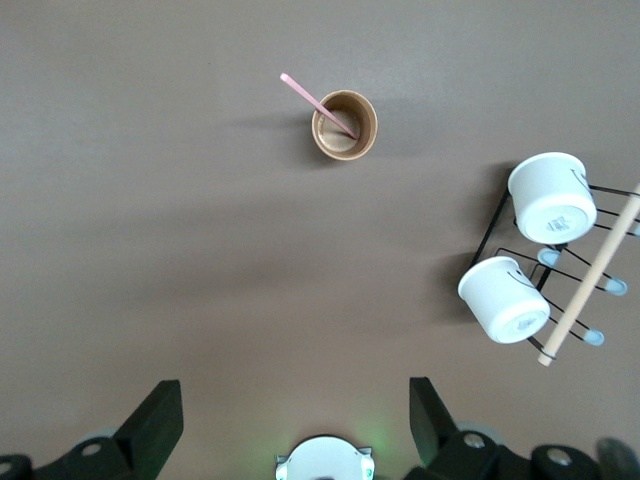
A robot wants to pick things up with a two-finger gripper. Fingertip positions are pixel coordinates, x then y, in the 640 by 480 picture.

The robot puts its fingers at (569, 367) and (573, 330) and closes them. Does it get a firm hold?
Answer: No

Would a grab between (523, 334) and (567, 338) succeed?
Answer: No

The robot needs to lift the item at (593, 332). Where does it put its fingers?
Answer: [[578, 340], [583, 316]]

